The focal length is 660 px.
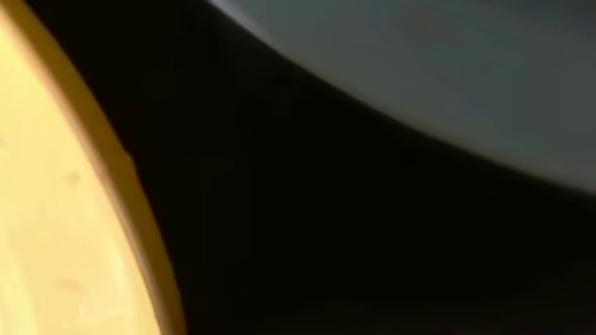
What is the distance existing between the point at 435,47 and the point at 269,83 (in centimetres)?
2.2

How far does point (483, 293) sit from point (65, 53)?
69 millimetres

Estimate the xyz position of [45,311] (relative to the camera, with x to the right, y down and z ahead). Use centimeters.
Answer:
(-4.1, 2.4, 10.0)

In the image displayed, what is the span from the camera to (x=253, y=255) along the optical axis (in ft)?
0.332

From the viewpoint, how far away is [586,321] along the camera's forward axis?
98mm

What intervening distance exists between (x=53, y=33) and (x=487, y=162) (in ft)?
0.207

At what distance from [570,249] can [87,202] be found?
6.6cm

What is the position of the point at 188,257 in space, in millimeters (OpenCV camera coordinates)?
(-18, 14, 103)

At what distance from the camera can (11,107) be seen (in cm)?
9.1

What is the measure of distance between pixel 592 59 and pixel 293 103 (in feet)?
0.117

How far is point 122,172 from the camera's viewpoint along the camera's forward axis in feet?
0.308

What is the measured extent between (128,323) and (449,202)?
50 millimetres

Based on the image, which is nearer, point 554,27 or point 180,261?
point 554,27

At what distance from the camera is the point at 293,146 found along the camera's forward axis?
0.095 m

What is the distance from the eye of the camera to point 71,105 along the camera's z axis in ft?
0.296

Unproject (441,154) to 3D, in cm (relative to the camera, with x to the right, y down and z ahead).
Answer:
(1.8, -0.2, 9.3)

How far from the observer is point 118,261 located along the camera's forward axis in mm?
94

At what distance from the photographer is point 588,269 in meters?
0.095

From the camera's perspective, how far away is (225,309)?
0.105m
